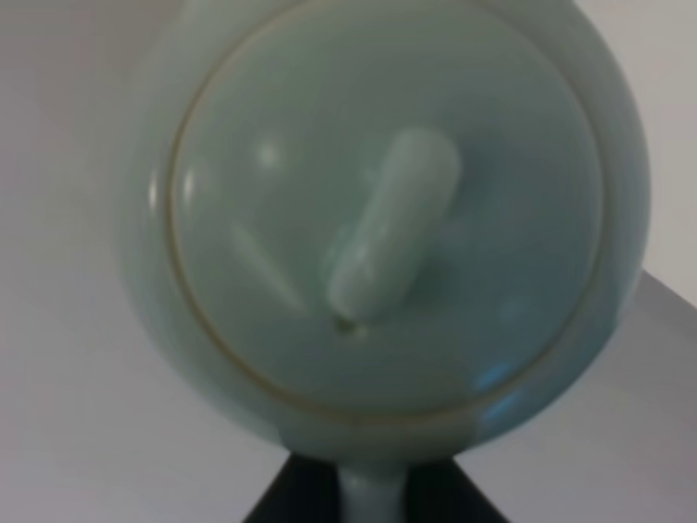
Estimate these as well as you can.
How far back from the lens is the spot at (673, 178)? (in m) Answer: 0.271
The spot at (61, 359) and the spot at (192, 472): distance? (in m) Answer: 0.081
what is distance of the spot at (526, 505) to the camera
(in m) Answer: 0.368
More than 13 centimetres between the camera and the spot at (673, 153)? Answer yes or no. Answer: Yes.
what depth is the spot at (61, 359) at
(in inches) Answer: 12.0
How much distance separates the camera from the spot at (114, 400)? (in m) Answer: 0.313
